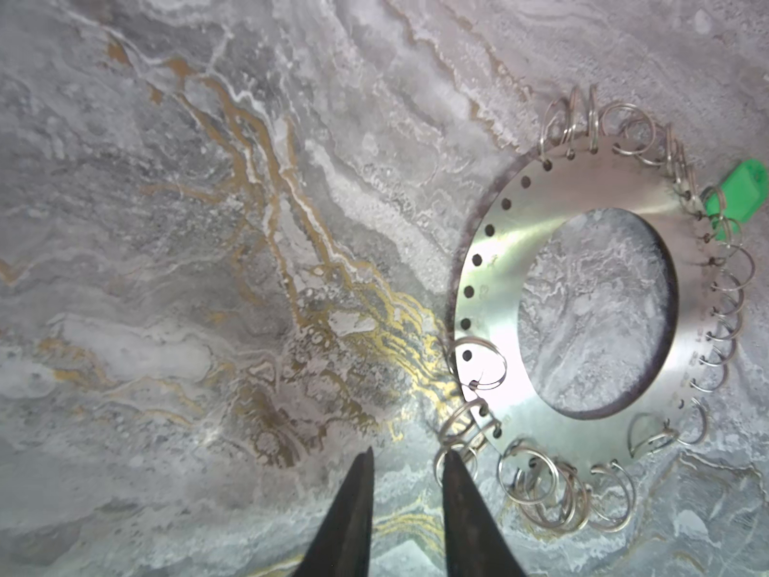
I need the approach-axis distance from the fingertips to the green-tagged key.
4.0 inches

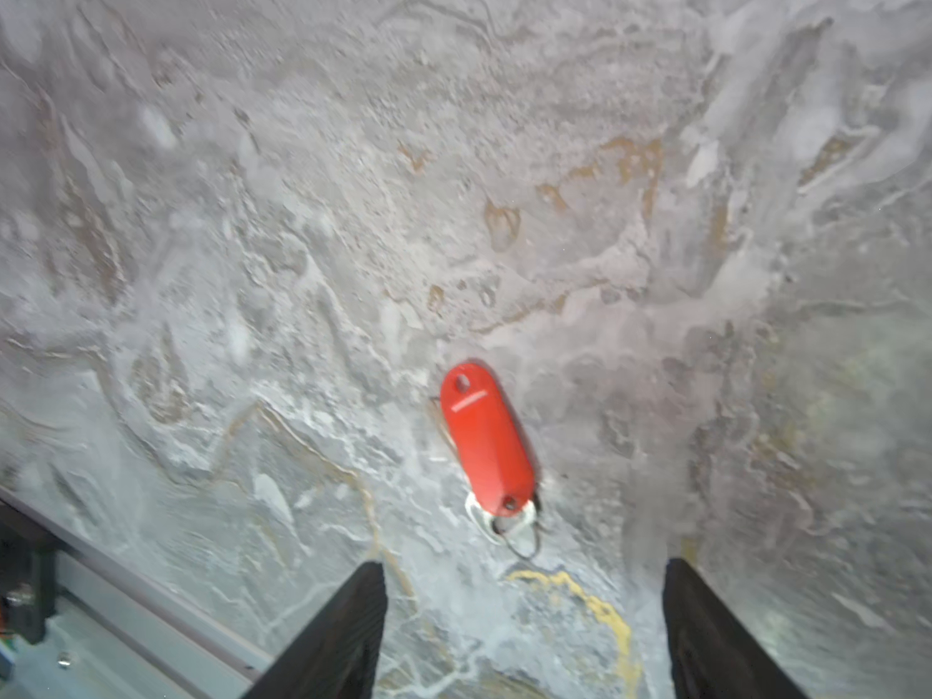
I need the approach-axis distance from the fingertips to the red-tagged key.
1.8 inches

